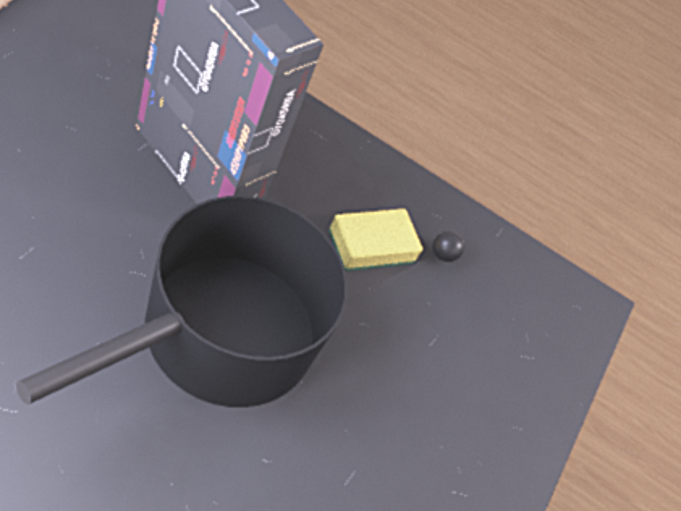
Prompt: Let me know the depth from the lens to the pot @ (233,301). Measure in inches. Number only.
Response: 40.2

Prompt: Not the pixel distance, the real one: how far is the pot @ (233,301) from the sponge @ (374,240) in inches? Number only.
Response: 7.6

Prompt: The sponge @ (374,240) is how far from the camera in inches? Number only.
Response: 43.3

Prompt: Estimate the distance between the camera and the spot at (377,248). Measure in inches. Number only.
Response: 43.1

